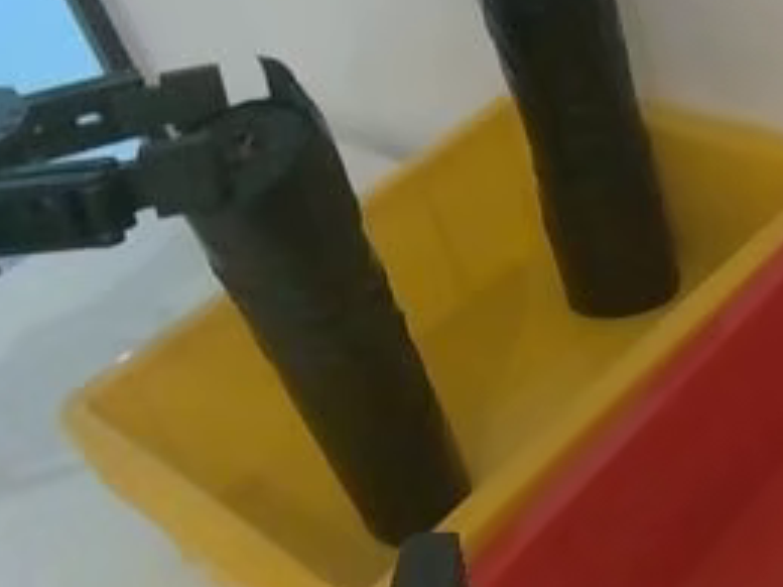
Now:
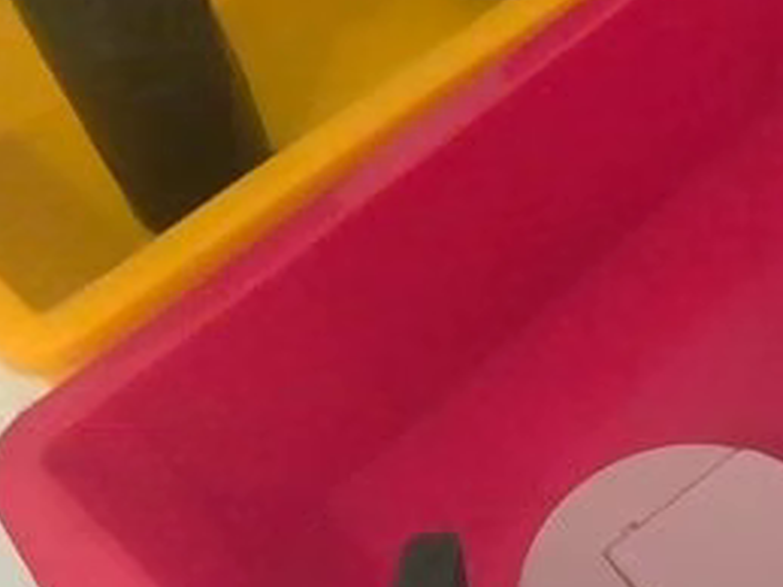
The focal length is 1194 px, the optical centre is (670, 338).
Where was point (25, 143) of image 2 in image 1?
[265, 482]
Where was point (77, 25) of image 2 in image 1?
[337, 389]
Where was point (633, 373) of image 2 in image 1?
out of view
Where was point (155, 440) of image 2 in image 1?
out of view
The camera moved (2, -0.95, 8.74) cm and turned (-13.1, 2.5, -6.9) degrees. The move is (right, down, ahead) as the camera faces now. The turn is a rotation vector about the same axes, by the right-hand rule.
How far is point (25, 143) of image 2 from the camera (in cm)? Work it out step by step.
Match in image 1: (265, 482)
Lens distortion: small
Corrected for the turn = (265, 482) rotated by (13.1, -2.5, 6.9) degrees = (206, 154)
Disparity in x = 206 − 25 = 181 px
Pixels from centre = 206 − 670 = -464 px
Depth = (focal length × move right − pixels from centre × move ahead) / disparity = (1194 × 2 − (-464) × 8.74) / 181 = (2388 − (-4055.36)) / 181 = 6443.36 / 181 = 35.6 cm
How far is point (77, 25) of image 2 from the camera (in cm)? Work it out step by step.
Match in image 1: (337, 389)
Lens distortion: small
Corrected for the turn = (337, 389) rotated by (13.1, -2.5, 6.9) degrees = (285, 67)
Disparity in x = 285 − 77 = 208 px
Pixels from centre = 285 − 670 = -385 px
Depth = (focal length × move right − pixels from centre × move ahead) / disparity = (1194 × 2 − (-385) × 8.74) / 208 = (2388 − (-3364.9)) / 208 = 5752.9 / 208 = 27.7 cm
